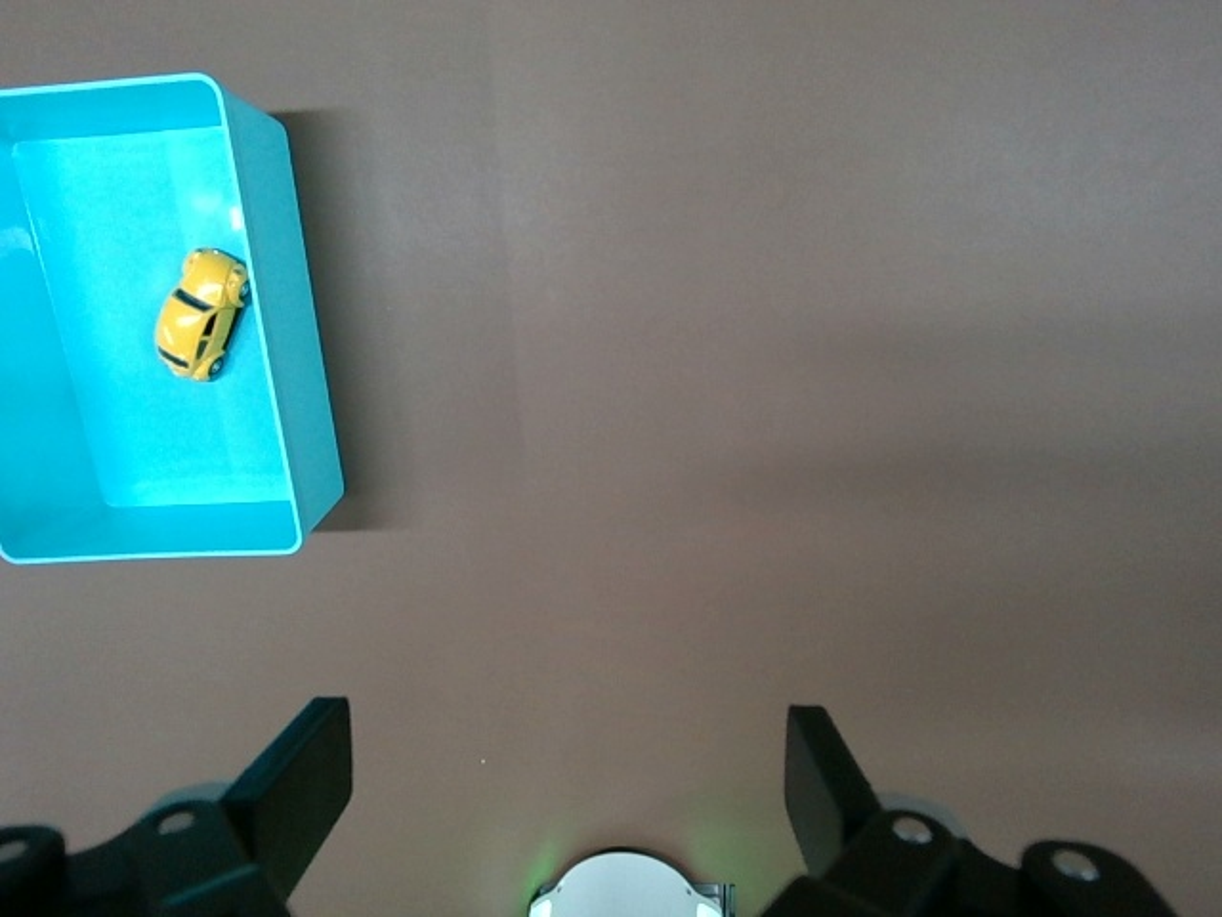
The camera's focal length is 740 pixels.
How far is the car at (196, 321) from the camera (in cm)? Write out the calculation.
Real size ≈ 10.4 cm
Edges: (177, 375), (223, 252)
Size in the image = √((223 - 177)² + (375 - 252)²) = 131 px
Distance = focal length × real size / size in the image = 740 × 10.4 / 131 = 58.7 cm
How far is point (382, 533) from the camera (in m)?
0.640
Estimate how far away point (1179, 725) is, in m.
0.645
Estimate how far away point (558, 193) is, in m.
0.556
